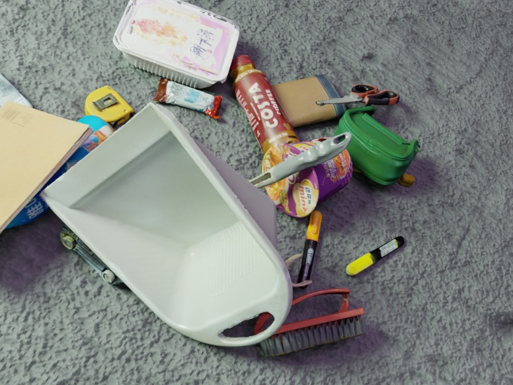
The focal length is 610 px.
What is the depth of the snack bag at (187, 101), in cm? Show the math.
Edge pixels: (157, 88), (219, 106)
Real size across the line of sight: about 9.8 cm
Size in the image = sqrt((219 - 157)^2 + (106 - 88)^2) = 65 px
Distance from the camera = focal length * real size / size in the image = 610 * 9.8 / 65 = 92.0 cm
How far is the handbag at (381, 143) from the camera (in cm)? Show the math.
Edge pixels: (340, 118), (406, 170)
Real size across the line of sight: about 13.7 cm
Size in the image = sqrt((406 - 340)^2 + (170 - 118)^2) = 84 px
Distance from the camera = focal length * real size / size in the image = 610 * 13.7 / 84 = 99.5 cm
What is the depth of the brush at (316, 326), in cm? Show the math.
Edge pixels: (254, 333), (362, 308)
Real size across the line of sight: about 14.5 cm
Size in the image = sqrt((362 - 254)^2 + (333 - 308)^2) = 111 px
Distance from the camera = focal length * real size / size in the image = 610 * 14.5 / 111 = 79.7 cm
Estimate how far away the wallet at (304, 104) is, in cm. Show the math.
Edge pixels: (280, 107), (339, 94)
Real size across the line of sight: about 9.9 cm
Size in the image = sqrt((339 - 280)^2 + (107 - 94)^2) = 60 px
Distance from the camera = focal length * real size / size in the image = 610 * 9.9 / 60 = 100.7 cm
